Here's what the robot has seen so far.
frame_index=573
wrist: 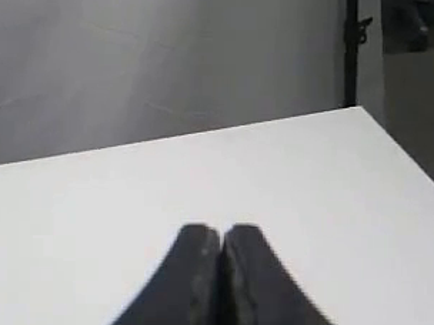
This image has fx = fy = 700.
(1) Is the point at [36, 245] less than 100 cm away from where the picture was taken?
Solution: yes
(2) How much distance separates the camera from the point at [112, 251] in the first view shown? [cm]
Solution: 55.8
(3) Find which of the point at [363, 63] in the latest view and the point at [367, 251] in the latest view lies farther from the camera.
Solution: point at [363, 63] in the latest view
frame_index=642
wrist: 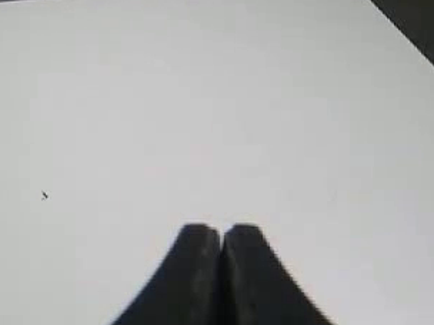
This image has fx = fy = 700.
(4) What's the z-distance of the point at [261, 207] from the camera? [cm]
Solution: 41.3
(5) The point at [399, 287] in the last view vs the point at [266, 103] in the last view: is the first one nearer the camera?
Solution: yes
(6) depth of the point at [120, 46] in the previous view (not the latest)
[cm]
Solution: 110.2
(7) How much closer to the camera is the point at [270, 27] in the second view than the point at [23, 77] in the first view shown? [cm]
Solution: 49.3
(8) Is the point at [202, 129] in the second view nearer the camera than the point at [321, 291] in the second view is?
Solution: no
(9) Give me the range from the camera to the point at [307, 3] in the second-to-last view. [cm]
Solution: 113.7
